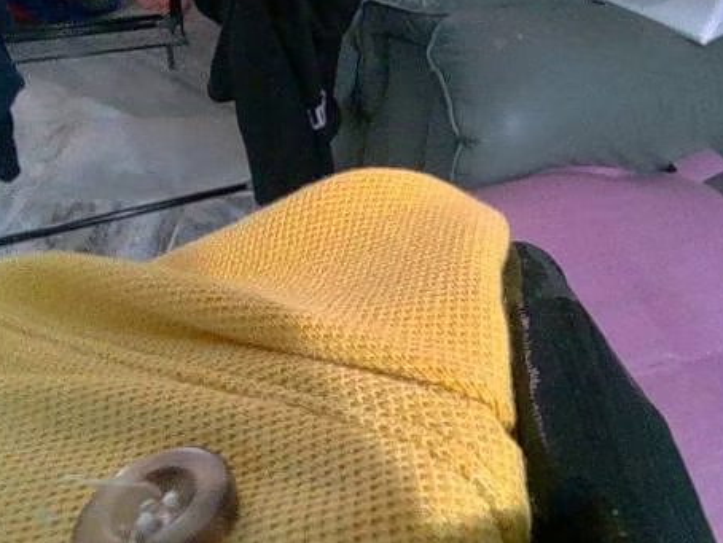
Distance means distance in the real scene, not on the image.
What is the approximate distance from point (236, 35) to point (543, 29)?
38.1cm

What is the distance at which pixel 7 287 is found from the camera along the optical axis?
10.9 centimetres

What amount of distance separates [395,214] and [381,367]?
33mm

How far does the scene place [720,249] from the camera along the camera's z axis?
74.2cm

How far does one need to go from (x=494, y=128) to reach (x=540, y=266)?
69.7cm

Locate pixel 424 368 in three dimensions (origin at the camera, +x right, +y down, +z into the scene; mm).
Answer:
(6, 9, 62)

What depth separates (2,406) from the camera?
0.077 metres

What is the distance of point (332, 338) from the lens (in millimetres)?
66

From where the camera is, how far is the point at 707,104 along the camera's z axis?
2.717ft

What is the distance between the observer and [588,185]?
2.520 ft

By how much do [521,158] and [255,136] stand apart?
1.051ft

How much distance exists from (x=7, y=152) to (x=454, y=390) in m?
0.852

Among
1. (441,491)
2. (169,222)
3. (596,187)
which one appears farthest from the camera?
(169,222)

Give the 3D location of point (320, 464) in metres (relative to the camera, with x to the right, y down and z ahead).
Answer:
(-0.004, 0.017, 0.059)

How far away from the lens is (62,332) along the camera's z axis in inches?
3.64

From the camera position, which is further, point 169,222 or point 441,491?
point 169,222

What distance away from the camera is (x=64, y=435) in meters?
0.070

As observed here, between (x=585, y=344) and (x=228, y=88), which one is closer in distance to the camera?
(x=585, y=344)

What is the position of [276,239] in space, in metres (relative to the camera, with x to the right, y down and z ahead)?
(-0.012, -0.005, 0.094)

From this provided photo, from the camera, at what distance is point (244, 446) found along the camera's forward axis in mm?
63

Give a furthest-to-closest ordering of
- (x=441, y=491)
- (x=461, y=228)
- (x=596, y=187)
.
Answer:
(x=596, y=187)
(x=461, y=228)
(x=441, y=491)

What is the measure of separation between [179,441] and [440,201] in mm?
50

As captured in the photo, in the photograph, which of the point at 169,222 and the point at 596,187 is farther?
the point at 169,222
